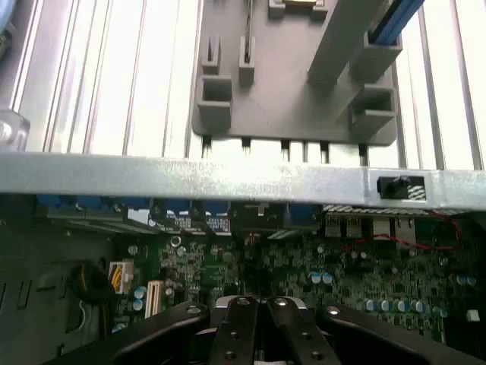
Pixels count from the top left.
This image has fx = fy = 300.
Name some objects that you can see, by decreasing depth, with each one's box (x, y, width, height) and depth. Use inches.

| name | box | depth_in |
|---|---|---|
| gray plastic block | [311, 0, 17, 22] | 12.7 |
| gray plastic tray | [192, 0, 204, 145] | 12.2 |
| gray plastic block | [350, 33, 52, 51] | 11.7 |
| gray plastic block | [201, 35, 20, 40] | 11.7 |
| gray plastic block | [238, 36, 18, 51] | 11.6 |
| gray plastic block | [350, 84, 46, 55] | 11.2 |
| gray plastic block | [197, 75, 35, 57] | 11.0 |
| blue plastic part | [374, 0, 50, 46] | 10.8 |
| green circuit board | [116, 218, 366, 124] | 10.0 |
| gray plastic block | [308, 0, 79, 92] | 8.8 |
| blue plastic part | [289, 204, 25, 19] | 5.9 |
| blue plastic part | [204, 202, 25, 14] | 5.9 |
| blue plastic part | [164, 199, 26, 17] | 5.8 |
| blue plastic part | [117, 197, 33, 13] | 5.8 |
| blue plastic part | [36, 195, 34, 13] | 5.8 |
| blue plastic part | [77, 195, 29, 15] | 5.7 |
| silver metal bar | [0, 153, 486, 58] | 4.6 |

